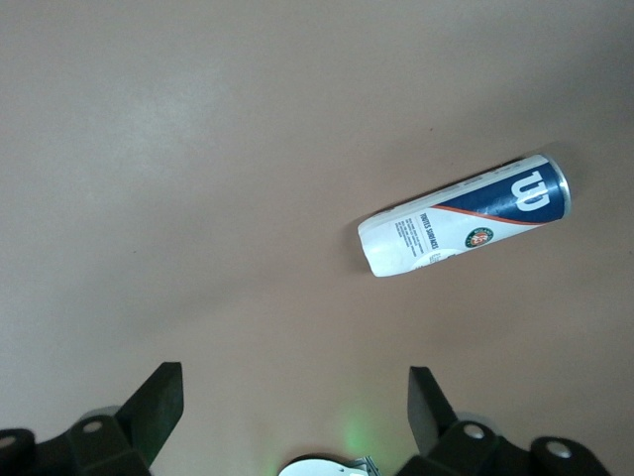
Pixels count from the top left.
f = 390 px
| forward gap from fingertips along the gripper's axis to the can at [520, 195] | 22.6 cm |
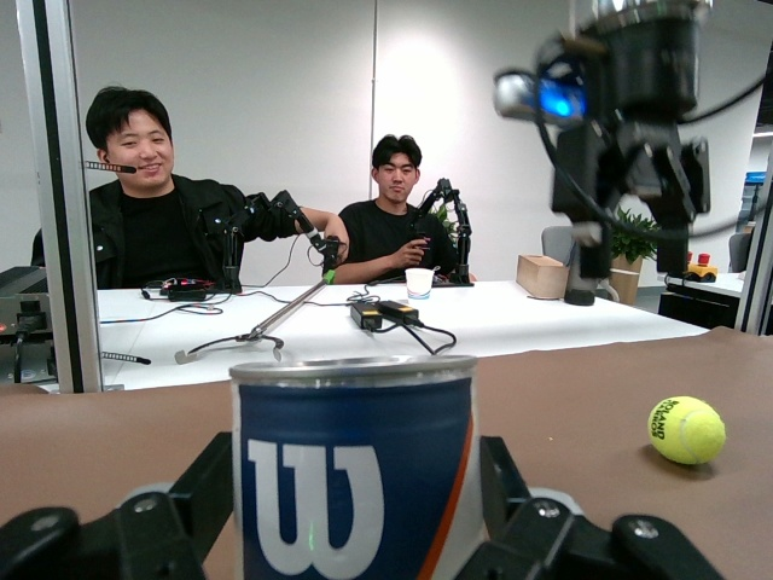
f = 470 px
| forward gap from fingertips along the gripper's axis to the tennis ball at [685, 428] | 28.3 cm |
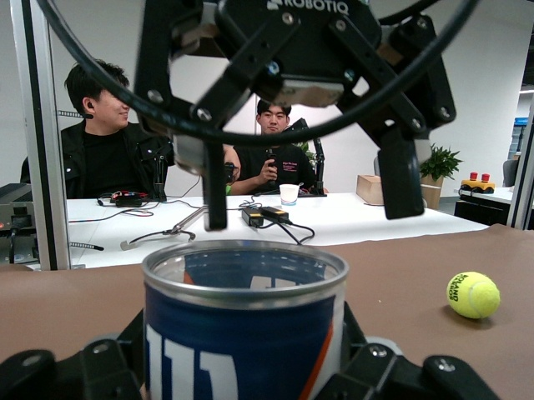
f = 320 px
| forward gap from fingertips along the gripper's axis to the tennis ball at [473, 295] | 28.4 cm |
